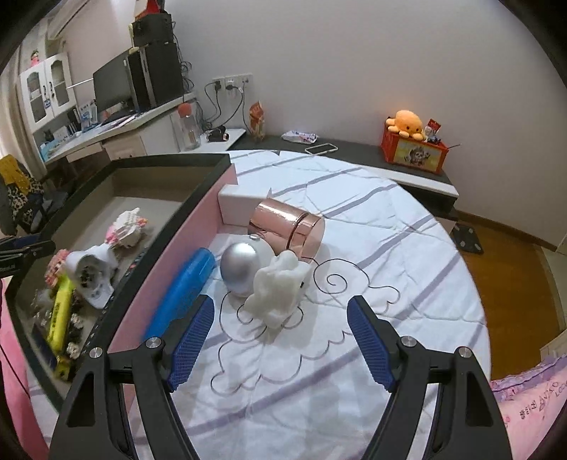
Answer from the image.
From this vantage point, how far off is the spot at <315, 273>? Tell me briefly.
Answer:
The range from the camera to the spot at <315, 273> is 174 millimeters.
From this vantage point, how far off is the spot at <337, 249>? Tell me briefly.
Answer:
The range from the camera to the spot at <337, 249> is 189 millimeters.
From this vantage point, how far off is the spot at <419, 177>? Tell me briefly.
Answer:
The range from the camera to the spot at <419, 177> is 824 millimeters.
